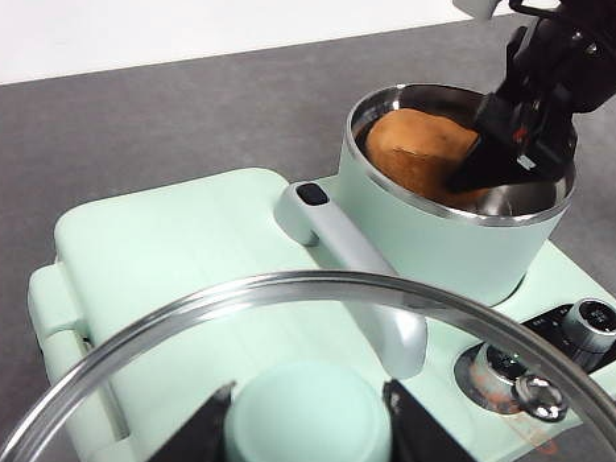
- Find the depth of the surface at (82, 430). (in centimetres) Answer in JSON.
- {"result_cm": 29.7}
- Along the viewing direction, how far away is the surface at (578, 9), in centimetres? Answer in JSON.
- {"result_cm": 34.2}
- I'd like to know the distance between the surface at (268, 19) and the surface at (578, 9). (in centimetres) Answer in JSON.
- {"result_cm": 47.9}
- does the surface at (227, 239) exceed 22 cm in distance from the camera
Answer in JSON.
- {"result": true}
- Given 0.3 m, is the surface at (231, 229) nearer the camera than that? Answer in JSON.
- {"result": false}
